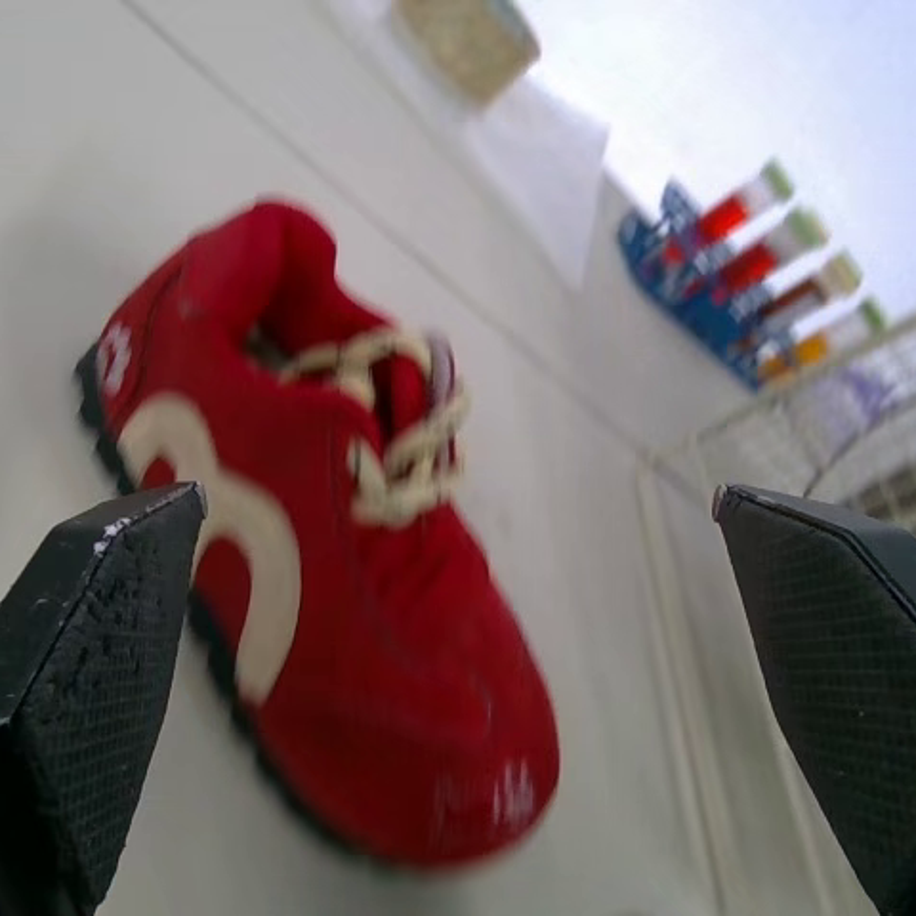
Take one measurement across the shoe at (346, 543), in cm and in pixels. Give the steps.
Physical size: about 14.9 cm
Edges: (191, 241), (503, 848)
Apparent size = sqrt((503 - 191)^2 + (848 - 241)^2) = 682 px
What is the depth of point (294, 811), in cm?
15.4
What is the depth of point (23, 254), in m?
0.173
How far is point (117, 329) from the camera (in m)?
0.171
